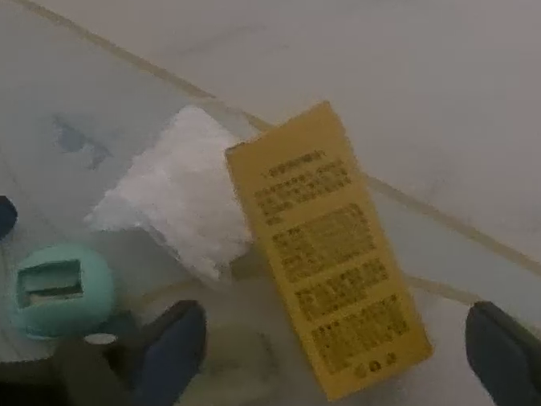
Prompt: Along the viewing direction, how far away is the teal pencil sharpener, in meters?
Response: 0.17 m

